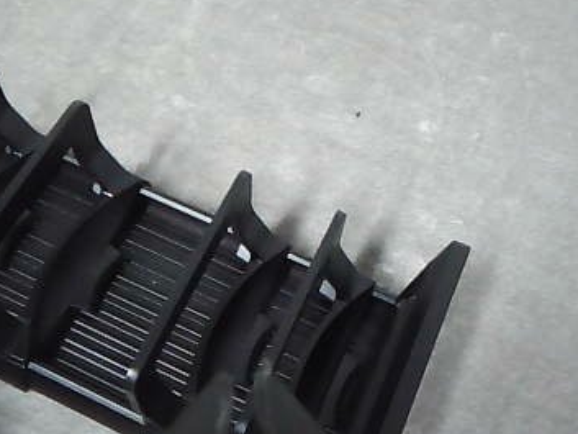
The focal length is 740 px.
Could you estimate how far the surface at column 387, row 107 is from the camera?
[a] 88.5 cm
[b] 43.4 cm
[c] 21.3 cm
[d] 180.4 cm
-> b
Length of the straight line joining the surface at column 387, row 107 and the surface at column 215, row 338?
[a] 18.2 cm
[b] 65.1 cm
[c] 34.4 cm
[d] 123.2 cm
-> a
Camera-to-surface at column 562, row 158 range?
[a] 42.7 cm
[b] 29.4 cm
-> a
